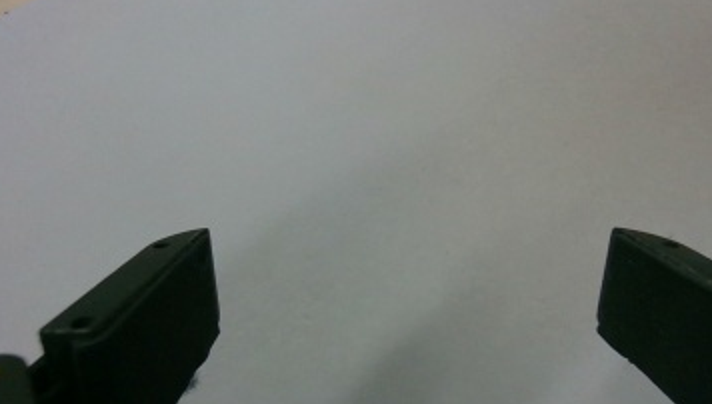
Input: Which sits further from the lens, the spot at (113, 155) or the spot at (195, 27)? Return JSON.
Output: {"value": "spot at (195, 27)"}
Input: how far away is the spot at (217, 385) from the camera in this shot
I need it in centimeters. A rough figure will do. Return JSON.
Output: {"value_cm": 16}
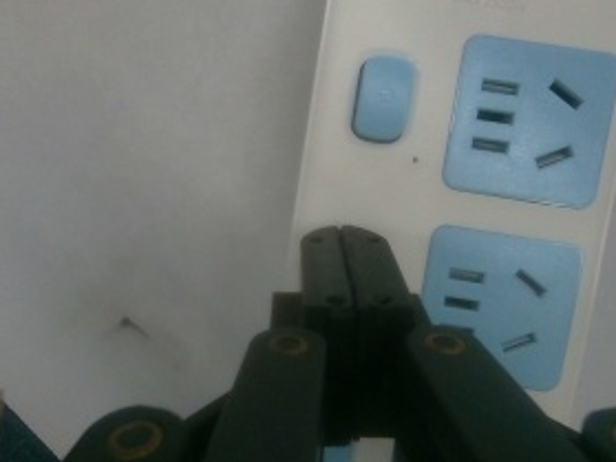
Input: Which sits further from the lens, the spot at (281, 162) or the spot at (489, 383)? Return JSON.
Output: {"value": "spot at (281, 162)"}
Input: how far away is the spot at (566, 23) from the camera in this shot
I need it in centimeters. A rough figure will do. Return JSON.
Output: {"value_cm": 11}
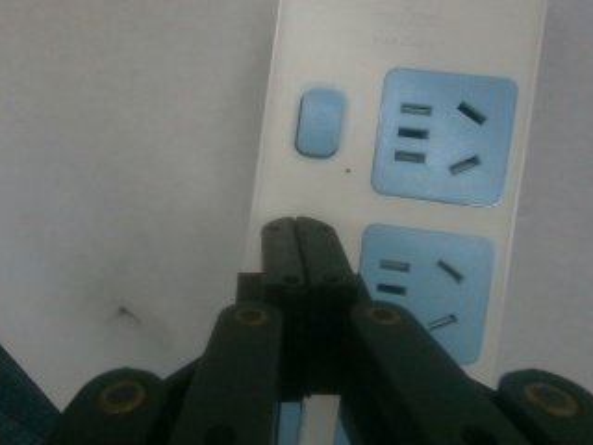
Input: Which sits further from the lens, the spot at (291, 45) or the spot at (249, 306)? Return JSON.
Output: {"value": "spot at (291, 45)"}
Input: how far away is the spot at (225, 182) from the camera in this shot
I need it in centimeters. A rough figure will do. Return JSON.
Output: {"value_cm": 14}
